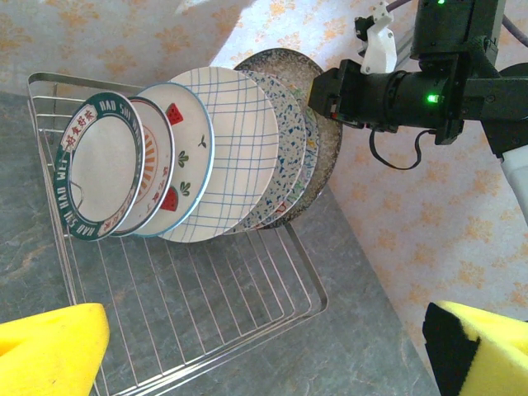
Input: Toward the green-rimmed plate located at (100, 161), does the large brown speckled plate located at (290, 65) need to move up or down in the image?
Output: Down.
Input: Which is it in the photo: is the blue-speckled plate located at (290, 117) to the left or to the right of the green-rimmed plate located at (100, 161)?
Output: Right.
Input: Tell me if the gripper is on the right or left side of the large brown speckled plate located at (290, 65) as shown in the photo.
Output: Left.
